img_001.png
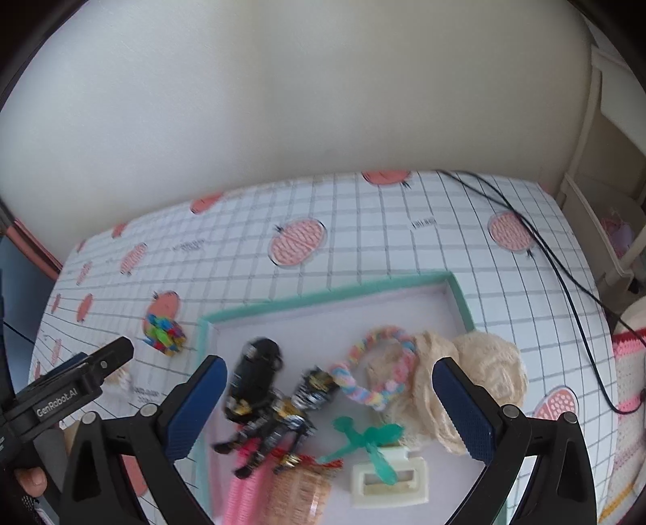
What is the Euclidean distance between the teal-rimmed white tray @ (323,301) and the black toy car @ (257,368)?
7.9 cm
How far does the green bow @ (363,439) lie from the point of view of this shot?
13.7 cm
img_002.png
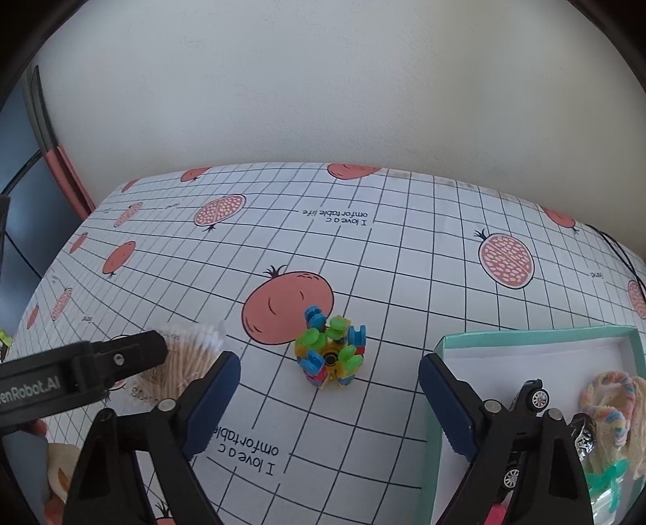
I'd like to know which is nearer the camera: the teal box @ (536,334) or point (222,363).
point (222,363)
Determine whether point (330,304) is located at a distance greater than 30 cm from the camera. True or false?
false
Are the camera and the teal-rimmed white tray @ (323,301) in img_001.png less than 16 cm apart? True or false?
false
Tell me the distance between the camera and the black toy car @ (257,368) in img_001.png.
18.3 cm
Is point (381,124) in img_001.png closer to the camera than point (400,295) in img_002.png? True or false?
false
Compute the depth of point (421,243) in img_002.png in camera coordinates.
20.6 cm
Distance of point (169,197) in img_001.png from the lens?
44.7 cm
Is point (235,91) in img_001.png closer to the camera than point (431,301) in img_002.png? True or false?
false
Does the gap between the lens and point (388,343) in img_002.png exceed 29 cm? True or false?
false
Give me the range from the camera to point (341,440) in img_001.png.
16.4 cm
